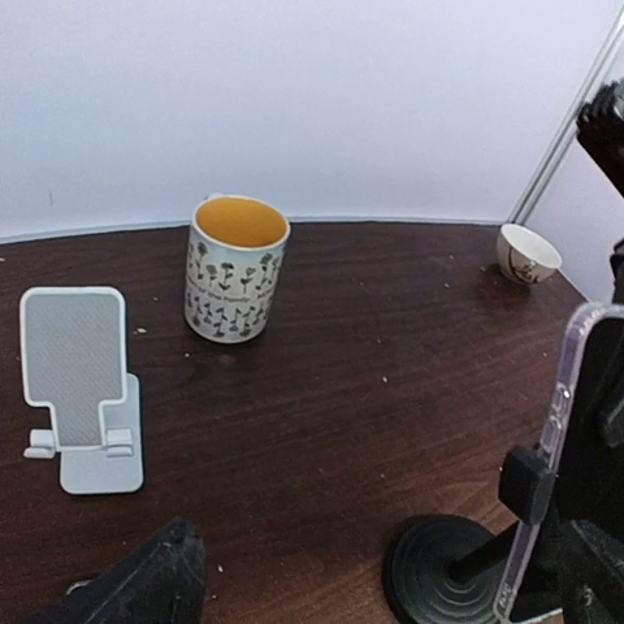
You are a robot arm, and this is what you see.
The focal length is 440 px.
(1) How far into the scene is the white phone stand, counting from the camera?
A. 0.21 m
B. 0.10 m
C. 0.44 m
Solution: A.
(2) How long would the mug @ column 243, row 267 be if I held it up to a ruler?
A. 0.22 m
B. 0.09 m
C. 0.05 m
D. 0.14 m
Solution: D.
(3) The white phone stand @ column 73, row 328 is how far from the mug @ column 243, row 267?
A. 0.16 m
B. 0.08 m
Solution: A.
